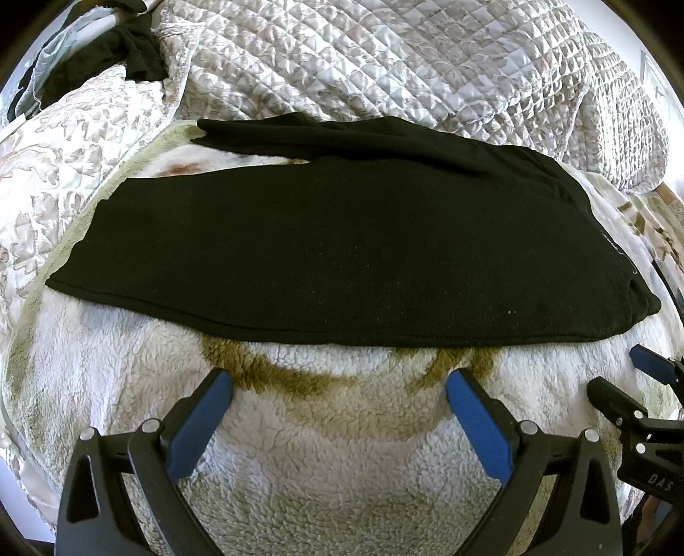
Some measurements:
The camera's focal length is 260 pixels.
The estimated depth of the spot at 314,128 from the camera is 0.246 metres.
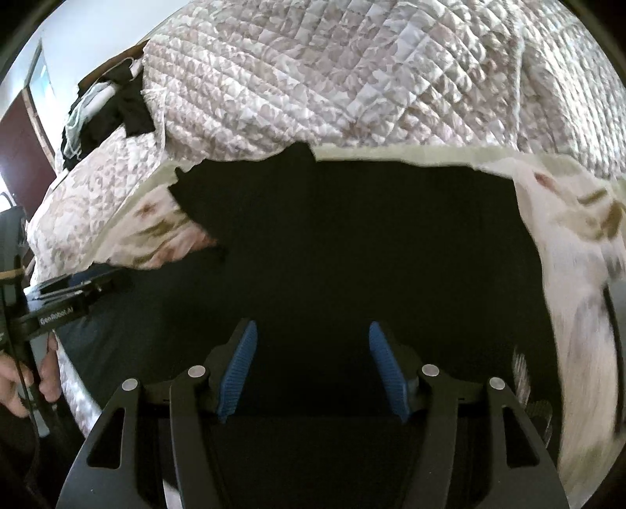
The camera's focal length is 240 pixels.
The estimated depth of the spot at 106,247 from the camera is 0.328 metres.
